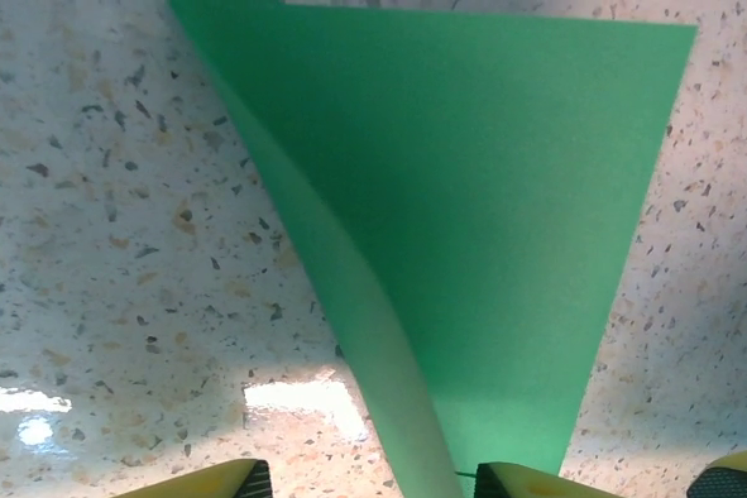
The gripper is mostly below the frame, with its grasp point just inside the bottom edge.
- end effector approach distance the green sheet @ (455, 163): 3.7 centimeters.
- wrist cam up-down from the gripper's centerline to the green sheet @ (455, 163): Up 5.2 centimeters.
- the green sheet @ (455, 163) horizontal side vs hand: Right.
